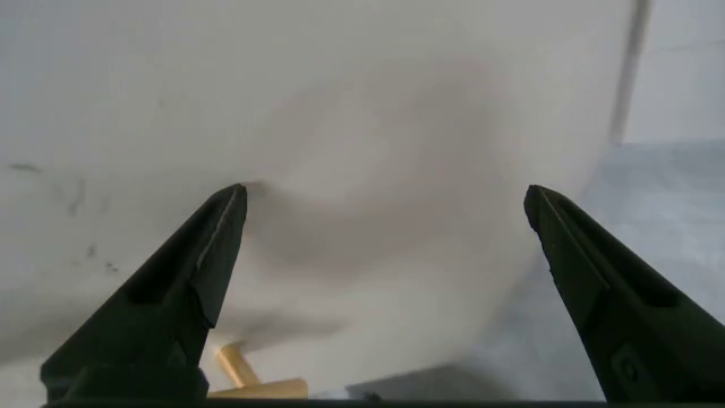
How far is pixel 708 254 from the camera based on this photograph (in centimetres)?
53.3

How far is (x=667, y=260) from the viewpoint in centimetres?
55.2

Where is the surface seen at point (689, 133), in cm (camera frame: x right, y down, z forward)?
(41.9, -8.8, 47.2)

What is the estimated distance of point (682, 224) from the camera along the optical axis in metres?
0.56

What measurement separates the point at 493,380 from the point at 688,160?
1.530 feet

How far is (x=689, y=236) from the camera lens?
548mm

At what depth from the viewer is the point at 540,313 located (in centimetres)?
61.1

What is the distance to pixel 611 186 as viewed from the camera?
24.38 inches

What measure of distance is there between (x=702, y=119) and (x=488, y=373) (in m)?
0.47

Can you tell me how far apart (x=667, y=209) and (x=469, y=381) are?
1.374ft

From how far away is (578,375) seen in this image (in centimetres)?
56.0

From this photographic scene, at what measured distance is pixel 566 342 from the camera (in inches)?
22.83

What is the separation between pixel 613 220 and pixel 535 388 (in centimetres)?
29.8

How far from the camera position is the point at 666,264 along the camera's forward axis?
1.809 ft

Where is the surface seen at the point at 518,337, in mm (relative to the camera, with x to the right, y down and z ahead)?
(261, 225, 617)

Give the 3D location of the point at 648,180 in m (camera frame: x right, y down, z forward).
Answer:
(0.461, -0.035, 0.594)
